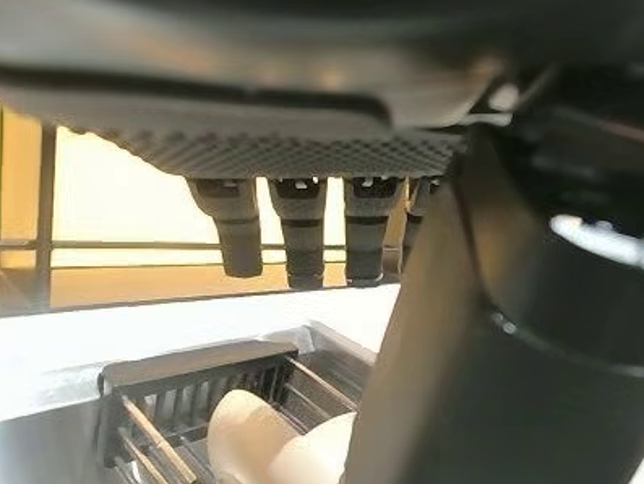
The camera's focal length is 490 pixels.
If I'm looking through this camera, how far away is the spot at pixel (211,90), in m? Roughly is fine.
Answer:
About 0.06 m.
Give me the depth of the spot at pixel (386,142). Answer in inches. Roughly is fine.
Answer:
About 3 in.
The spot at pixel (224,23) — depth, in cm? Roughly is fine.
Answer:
The depth is 5 cm.
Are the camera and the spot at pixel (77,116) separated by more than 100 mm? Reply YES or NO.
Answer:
NO
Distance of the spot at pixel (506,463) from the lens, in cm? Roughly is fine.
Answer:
6 cm, roughly.
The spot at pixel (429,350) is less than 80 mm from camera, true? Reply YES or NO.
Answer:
YES
